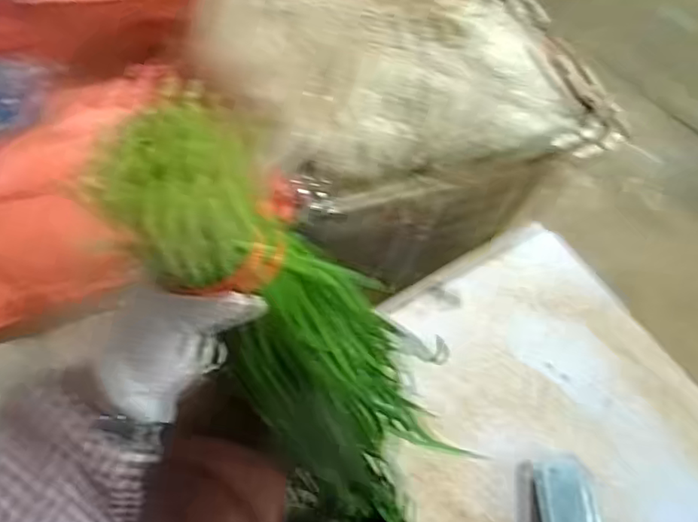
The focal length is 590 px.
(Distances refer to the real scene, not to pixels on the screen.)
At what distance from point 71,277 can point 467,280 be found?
50.4cm

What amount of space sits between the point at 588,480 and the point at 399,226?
1.378 feet

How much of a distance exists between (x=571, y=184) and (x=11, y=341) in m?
1.14

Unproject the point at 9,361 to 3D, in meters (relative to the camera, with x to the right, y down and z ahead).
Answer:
(-0.384, 0.114, 0.646)

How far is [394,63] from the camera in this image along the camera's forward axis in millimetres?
834

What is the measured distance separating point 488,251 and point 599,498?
334 millimetres

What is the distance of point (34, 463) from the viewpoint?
35.3 centimetres

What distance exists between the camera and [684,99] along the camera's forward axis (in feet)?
5.38

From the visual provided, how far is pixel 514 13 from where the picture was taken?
3.260 feet

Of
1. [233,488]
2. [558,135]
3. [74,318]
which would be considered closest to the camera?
[233,488]

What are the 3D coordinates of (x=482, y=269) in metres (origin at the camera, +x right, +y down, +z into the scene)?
(0.180, 0.011, 0.819)

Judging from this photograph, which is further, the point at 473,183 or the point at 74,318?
the point at 473,183

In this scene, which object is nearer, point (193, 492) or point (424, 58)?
point (193, 492)

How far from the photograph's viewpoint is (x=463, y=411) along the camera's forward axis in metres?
0.76

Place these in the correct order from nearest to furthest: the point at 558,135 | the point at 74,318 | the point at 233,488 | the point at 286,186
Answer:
the point at 233,488
the point at 74,318
the point at 286,186
the point at 558,135

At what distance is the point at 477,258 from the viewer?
0.84m

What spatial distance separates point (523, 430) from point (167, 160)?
583 mm

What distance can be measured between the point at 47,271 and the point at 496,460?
563 mm

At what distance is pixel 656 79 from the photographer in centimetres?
170.0

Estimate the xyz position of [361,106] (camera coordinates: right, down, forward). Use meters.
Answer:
(0.018, -0.221, 0.835)

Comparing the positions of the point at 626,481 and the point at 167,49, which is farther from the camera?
the point at 167,49

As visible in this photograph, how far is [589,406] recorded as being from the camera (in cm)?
75.5

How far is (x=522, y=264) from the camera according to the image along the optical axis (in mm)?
804
